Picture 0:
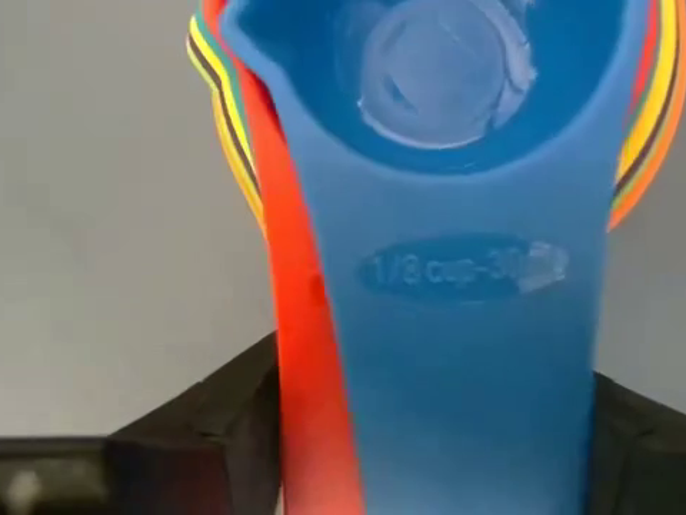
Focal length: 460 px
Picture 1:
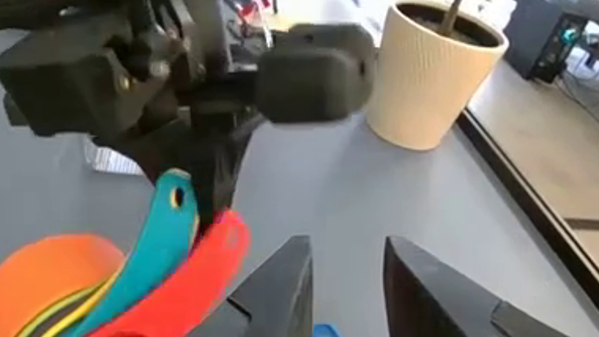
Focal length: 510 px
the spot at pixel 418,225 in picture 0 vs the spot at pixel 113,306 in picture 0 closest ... the spot at pixel 418,225 in picture 0
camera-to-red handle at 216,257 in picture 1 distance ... 26.1 centimetres
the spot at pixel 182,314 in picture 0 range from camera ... 14.0 centimetres
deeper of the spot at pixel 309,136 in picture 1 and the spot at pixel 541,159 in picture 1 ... the spot at pixel 541,159 in picture 1
